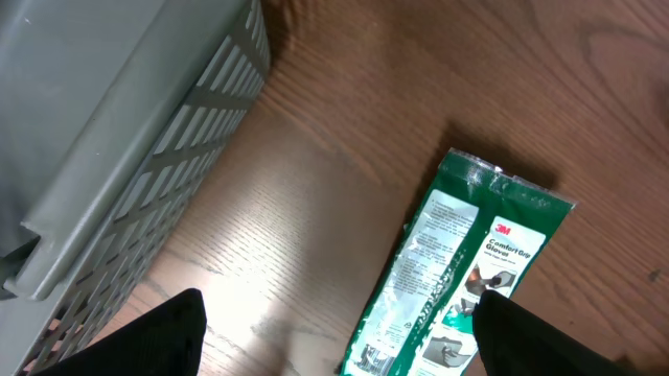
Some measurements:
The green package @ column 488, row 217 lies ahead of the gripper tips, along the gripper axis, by 224 mm.
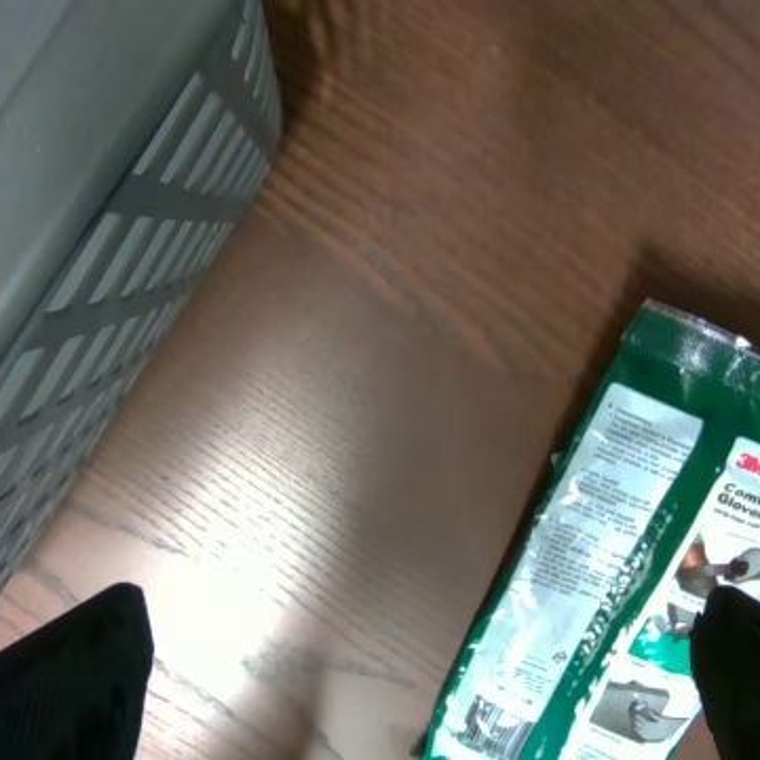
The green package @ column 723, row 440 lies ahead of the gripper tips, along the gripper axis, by 224 mm.
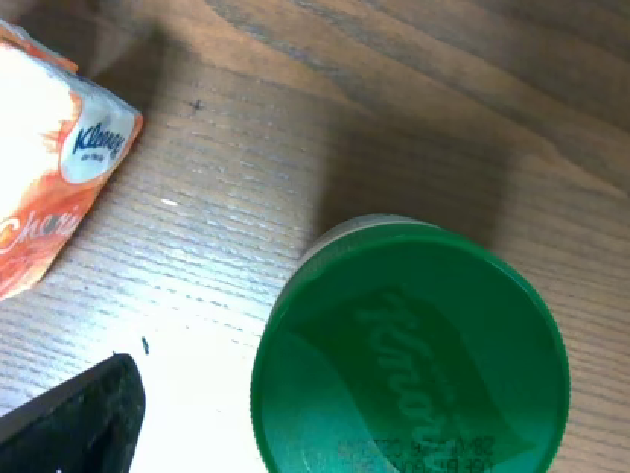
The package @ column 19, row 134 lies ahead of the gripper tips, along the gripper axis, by 45 mm.
